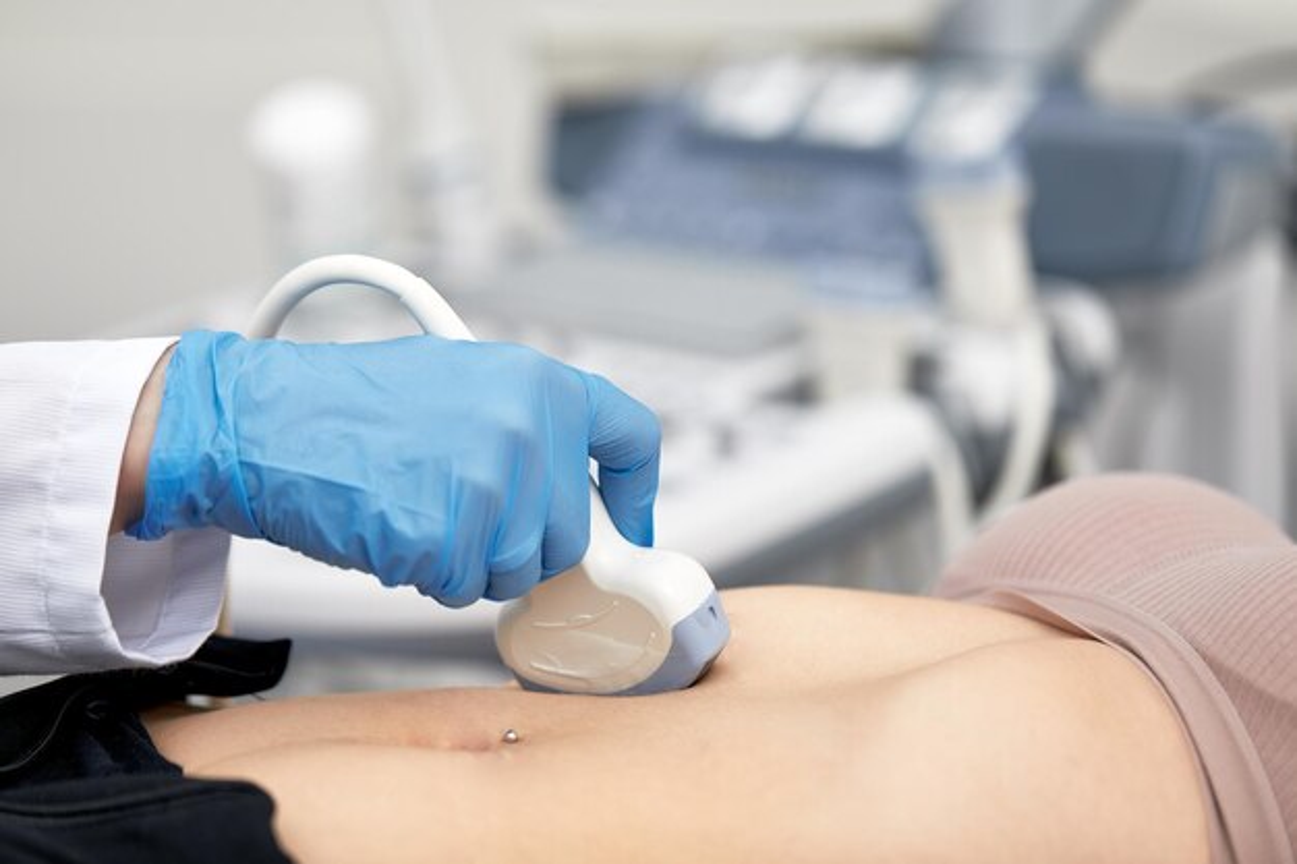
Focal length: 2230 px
**Question:** Range to the ultrasound probe near (587, 599)? Reply in plain English.
**Answer:** Looks like 699 millimetres.

**Question:** Guess the length of the ultrasound probe near (587, 599). Reply in plain English.
**Answer:** It's 174 millimetres long.

